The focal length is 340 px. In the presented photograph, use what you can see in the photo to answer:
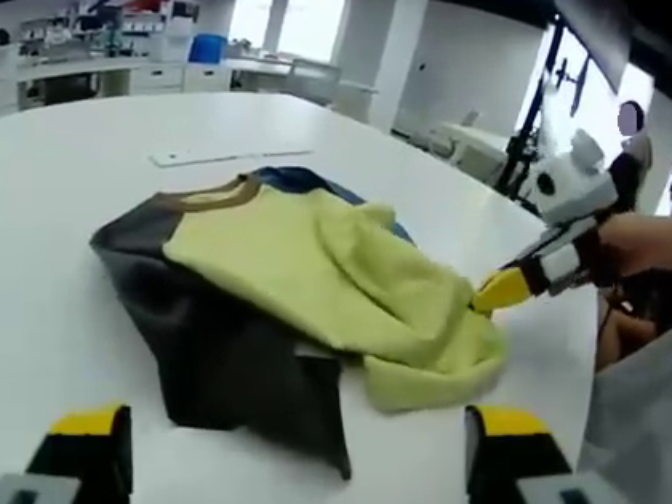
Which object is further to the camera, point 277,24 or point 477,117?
point 277,24

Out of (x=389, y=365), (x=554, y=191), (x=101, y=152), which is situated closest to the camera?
(x=389, y=365)

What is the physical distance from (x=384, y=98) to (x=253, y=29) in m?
3.870

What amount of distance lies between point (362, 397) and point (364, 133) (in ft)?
2.676

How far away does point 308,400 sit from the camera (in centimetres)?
18.0

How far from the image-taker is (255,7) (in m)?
5.767

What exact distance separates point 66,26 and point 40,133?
5.875m

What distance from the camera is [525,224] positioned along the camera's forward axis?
0.659 m

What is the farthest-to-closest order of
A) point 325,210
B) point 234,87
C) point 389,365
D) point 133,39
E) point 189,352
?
1. point 133,39
2. point 234,87
3. point 325,210
4. point 389,365
5. point 189,352

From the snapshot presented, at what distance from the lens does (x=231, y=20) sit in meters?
6.045

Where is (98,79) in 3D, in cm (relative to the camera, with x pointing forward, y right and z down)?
(210.8, -199.3, -155.9)

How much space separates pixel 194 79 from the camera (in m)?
2.065

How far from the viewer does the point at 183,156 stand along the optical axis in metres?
0.460

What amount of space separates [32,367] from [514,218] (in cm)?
80.3

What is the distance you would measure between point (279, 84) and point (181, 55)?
1059 millimetres

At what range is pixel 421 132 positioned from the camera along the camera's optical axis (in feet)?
16.837

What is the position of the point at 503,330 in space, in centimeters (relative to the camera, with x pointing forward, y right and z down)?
(31.6, 17.7, 7.9)

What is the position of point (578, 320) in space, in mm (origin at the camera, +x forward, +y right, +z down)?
(384, 352, 91)

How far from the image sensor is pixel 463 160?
2395 millimetres

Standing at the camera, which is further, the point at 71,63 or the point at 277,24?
the point at 277,24

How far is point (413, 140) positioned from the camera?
4.952 m

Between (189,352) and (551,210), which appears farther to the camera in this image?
(551,210)

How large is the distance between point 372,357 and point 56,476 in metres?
0.186
